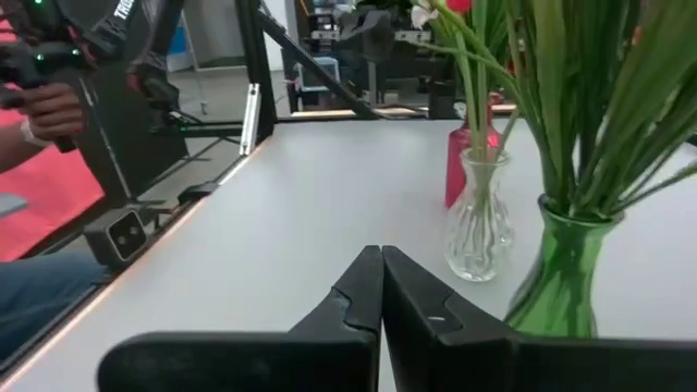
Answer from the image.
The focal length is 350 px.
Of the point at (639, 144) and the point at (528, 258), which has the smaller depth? The point at (639, 144).
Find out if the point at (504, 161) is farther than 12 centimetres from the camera Yes.
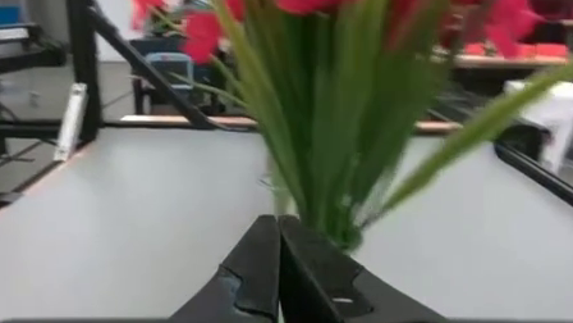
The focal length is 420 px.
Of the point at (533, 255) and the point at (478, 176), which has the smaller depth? The point at (533, 255).
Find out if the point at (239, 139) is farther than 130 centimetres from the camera No.
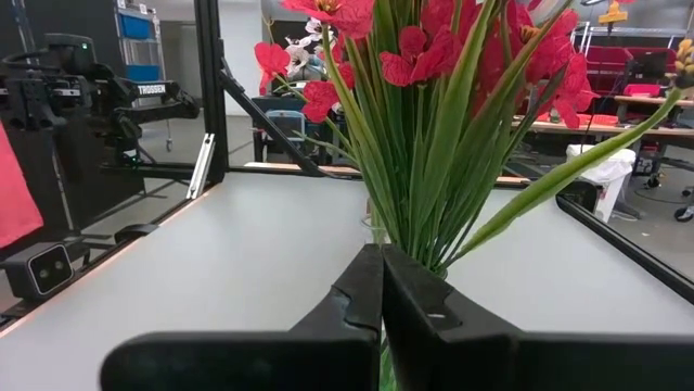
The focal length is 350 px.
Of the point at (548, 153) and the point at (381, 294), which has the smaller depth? The point at (381, 294).
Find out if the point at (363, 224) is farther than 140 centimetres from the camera No.
